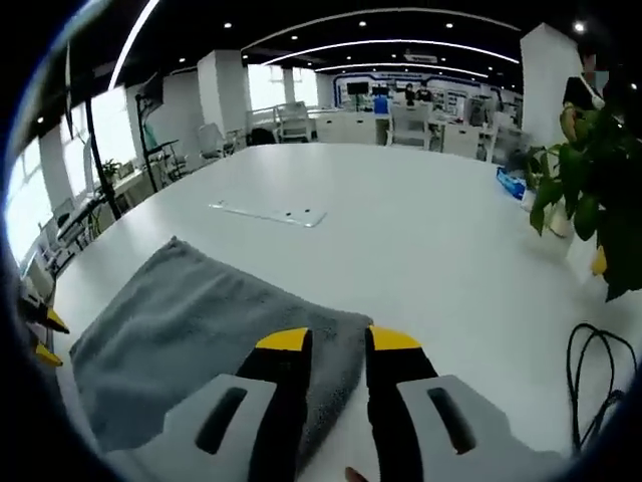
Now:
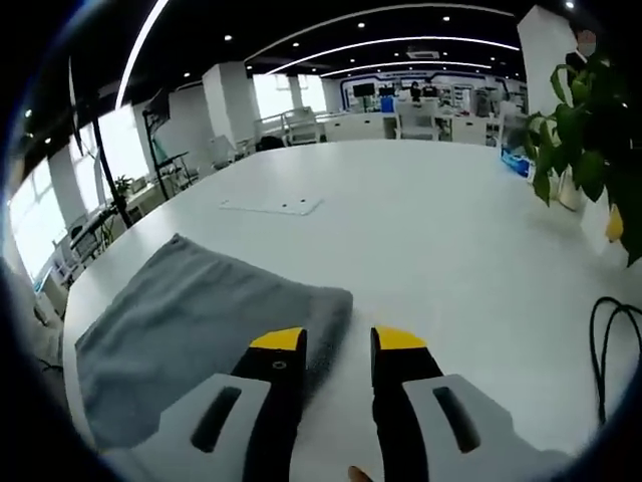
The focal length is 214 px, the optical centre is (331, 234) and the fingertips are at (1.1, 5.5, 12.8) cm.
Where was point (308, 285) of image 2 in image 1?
[327, 308]
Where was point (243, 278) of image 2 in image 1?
[258, 296]
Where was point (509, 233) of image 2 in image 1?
[502, 257]
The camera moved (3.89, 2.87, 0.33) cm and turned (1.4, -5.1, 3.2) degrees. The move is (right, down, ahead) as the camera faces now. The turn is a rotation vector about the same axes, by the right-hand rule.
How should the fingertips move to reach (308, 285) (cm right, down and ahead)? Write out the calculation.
Match in image 1: (327, 308)
Lens distortion: small
Without the rotation = (327, 308) rotated by (-1.4, 5.1, -3.2) degrees = (350, 314)
Shift in x = 350 - 308 = 42 px
Pixels from centre = 350 - 331 = 19 px
Depth = (focal length * move right - pixels from centre * move ahead) / shift = (214 * 3.89 - 19 * 0.33) / 42 = (832.46 - 6.27) / 42 = 826.19 / 42 = 19.7 cm
Right of the camera = (x - centre x) * depth / focal length = (308 - 331) * 19.7 / 214 = -2.1 cm
Down from the camera = (y - centre y) * depth / focal length = (285 - 234) * 19.7 / 214 = 4.7 cm
From the fingertips = (right, down, depth) - fingertips = (-2.1, 4.7, 19.7) - (1.1, 5.5, 12.8) = (-3.2, -0.8, 6.9) cm
Is that point where the fingertips would close? no
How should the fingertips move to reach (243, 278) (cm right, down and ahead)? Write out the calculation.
Match in image 1: (258, 296)
Lens distortion: small
Without the rotation = (258, 296) rotated by (-1.4, 5.1, -3.2) degrees = (282, 303)
Shift in x = 282 - 243 = 39 px
Pixels from centre = 282 - 331 = -49 px
Depth = (focal length * move right - pixels from centre * move ahead) / shift = (214 * 3.89 - (-49) * 0.33) / 39 = (832.46 - (-16.17)) / 39 = 848.63 / 39 = 21.8 cm
Right of the camera ~ -9.7 cm
Down from the camera ~ 4.9 cm
From the fingertips = (right, down, depth) - fingertips = (-9.7, 4.9, 21.8) - (1.1, 5.5, 12.8) = (-10.8, -0.6, 9.0) cm
Is that point where the fingertips would close? no
